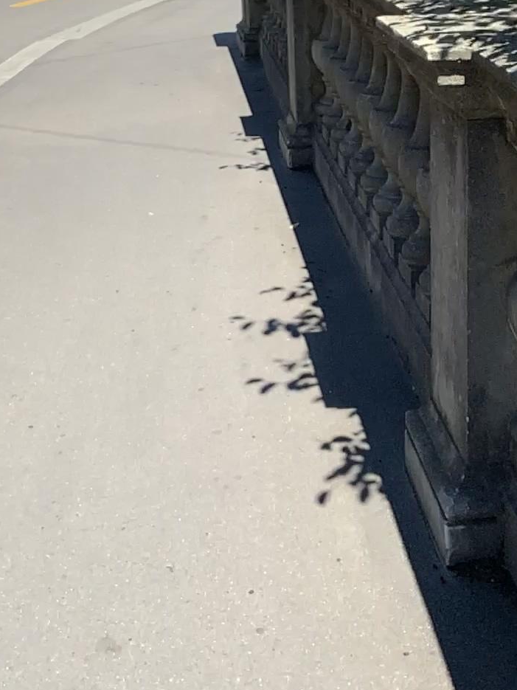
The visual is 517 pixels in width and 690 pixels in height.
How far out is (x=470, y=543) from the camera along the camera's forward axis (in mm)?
2377

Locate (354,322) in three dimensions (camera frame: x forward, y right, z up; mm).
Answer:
(3725, 301, 73)

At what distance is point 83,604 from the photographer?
2401 mm

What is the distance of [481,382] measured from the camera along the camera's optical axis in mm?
2391

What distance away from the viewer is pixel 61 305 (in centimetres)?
397

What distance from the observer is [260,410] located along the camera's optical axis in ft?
10.4

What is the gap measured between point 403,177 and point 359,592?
1333 mm

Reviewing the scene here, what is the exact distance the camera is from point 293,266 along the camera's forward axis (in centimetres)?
426

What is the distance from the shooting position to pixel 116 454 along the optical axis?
2.97 meters

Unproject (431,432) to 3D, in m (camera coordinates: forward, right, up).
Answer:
(2.65, 0.38, -0.19)

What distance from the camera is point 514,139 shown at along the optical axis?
2.18 metres

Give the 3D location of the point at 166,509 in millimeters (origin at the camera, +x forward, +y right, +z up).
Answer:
(2712, -204, -363)

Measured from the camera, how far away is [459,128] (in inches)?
89.6
